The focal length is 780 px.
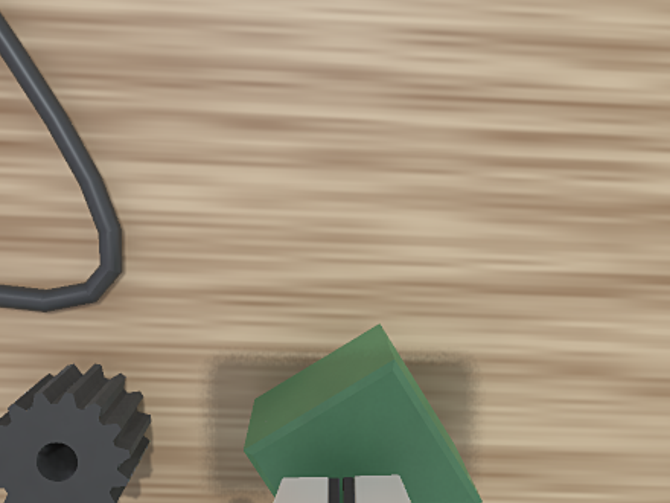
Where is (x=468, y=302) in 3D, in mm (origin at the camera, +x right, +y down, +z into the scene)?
(30, 11, 174)

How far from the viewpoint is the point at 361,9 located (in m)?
0.165

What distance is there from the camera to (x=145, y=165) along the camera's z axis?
0.551 feet

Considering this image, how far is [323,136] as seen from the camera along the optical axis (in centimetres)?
16.8

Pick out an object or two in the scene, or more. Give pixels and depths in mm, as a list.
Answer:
- gear (76, 426): 153 mm
- block (360, 432): 143 mm

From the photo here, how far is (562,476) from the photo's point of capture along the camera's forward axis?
180mm

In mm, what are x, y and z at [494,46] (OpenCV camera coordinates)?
(34, -44, 167)

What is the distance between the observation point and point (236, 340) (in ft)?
0.569

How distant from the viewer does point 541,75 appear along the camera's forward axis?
0.168m

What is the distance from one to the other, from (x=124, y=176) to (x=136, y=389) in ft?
0.156

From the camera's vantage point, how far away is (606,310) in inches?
6.90

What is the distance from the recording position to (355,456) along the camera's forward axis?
0.470 ft
